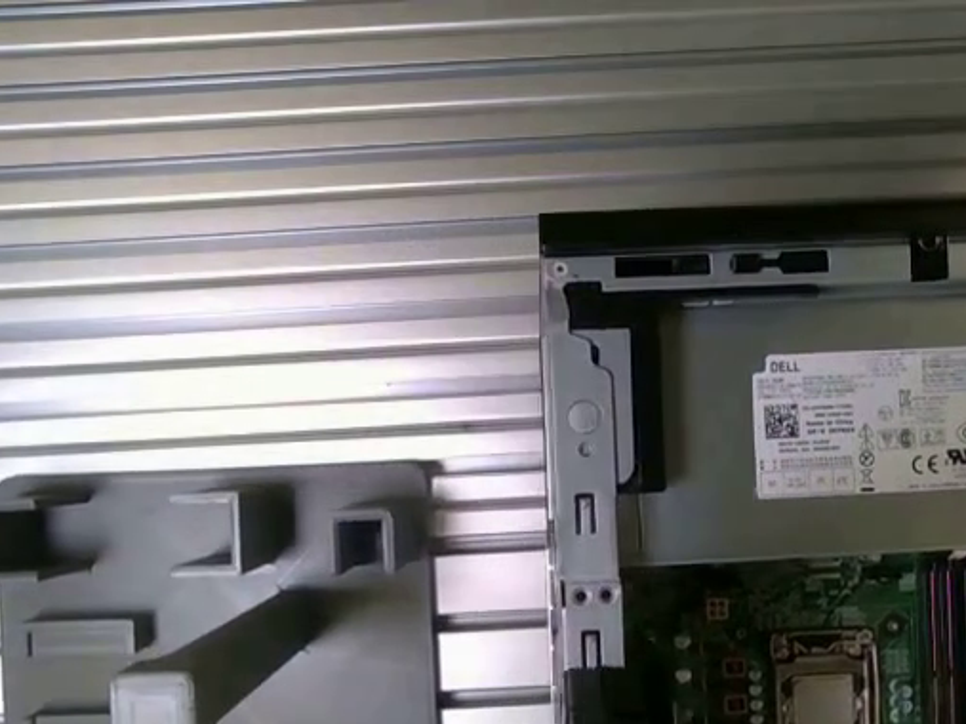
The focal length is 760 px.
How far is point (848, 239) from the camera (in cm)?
21.1
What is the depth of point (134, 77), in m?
0.37
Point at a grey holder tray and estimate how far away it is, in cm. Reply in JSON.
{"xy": [220, 633], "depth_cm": 28.9}
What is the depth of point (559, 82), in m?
0.37
